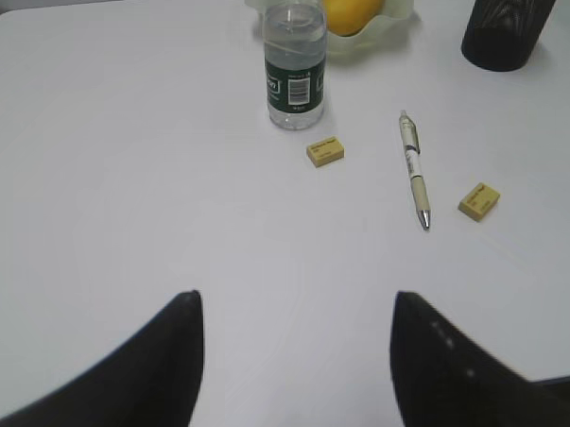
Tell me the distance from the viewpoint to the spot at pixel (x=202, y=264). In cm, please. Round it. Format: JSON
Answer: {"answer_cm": 39}
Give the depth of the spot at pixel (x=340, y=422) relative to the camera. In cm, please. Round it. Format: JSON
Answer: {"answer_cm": 32}
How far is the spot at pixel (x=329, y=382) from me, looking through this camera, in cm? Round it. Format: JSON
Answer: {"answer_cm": 33}
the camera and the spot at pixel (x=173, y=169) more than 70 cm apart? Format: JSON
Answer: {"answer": false}
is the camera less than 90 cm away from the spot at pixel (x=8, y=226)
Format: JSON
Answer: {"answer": true}
